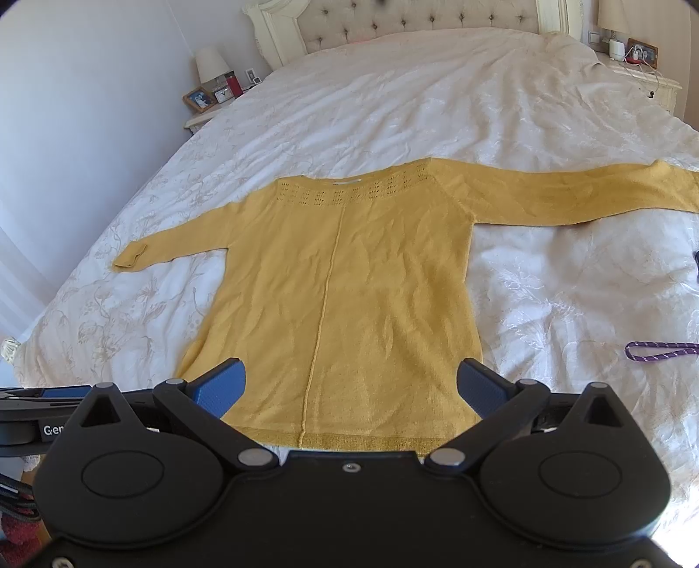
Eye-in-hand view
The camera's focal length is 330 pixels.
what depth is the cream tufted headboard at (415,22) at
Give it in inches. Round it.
50 inches

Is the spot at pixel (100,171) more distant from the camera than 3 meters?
no

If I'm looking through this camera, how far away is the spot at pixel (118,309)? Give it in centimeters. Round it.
53 centimeters

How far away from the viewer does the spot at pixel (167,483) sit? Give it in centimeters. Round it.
4 centimeters

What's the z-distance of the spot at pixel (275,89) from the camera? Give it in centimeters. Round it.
116 centimeters

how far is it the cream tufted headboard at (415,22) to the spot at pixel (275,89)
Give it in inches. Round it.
35 inches

